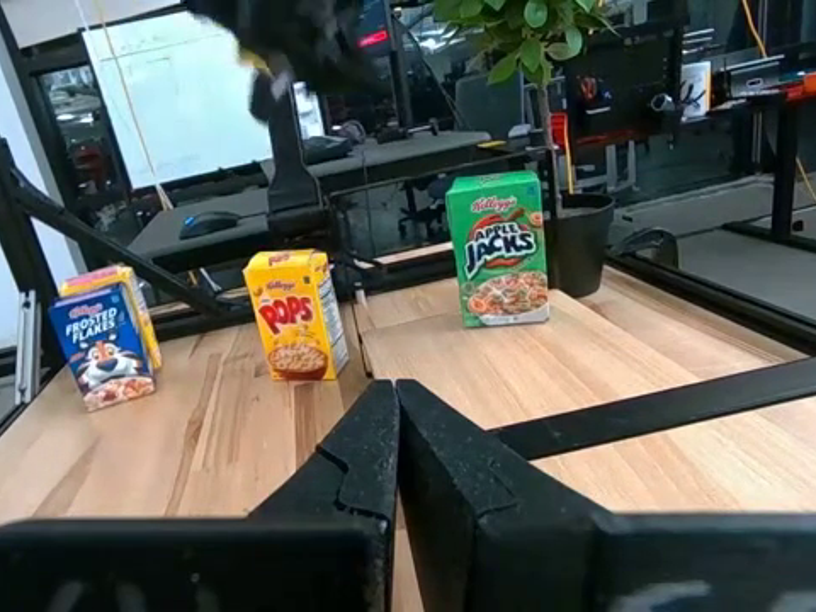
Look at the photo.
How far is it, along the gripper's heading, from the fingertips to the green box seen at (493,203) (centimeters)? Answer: 35.3
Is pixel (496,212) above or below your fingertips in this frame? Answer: above
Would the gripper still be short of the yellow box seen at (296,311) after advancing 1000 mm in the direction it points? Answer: no
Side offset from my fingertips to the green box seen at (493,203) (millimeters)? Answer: 102 to the right
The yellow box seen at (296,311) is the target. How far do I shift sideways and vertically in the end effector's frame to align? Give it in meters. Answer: 0.066 to the left, then 0.138 down
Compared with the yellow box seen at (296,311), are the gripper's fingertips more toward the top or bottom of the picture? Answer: bottom
